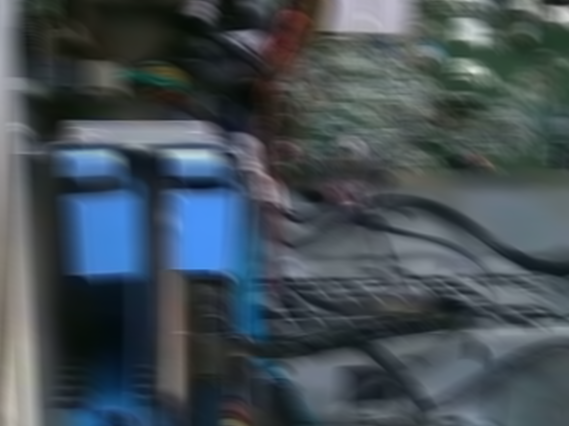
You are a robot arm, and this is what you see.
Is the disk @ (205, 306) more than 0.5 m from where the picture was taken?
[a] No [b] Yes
a

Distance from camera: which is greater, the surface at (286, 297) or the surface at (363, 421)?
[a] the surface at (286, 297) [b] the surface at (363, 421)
a

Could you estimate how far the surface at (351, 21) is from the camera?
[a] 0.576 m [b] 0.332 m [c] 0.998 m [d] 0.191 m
b

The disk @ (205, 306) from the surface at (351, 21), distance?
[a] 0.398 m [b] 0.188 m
b

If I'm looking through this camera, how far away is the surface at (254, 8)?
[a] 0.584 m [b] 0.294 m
b

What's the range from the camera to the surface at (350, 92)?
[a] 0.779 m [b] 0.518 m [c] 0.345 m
c

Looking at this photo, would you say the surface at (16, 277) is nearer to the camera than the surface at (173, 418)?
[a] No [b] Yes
b

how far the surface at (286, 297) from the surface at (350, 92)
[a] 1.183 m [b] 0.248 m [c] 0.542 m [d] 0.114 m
d

